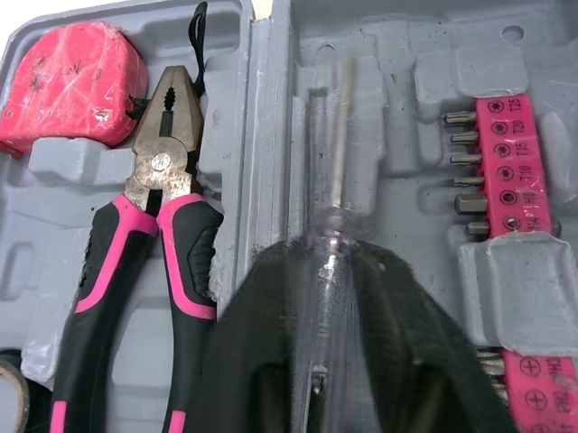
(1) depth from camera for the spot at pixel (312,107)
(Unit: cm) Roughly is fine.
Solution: approx. 13 cm
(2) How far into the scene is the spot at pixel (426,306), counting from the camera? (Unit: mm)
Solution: approx. 69 mm
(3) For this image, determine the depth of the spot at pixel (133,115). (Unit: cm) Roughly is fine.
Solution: approx. 15 cm
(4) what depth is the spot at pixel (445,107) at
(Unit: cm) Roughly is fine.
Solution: approx. 12 cm
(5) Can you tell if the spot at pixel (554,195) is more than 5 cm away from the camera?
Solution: yes
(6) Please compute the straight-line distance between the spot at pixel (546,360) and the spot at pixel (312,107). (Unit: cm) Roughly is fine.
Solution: approx. 10 cm
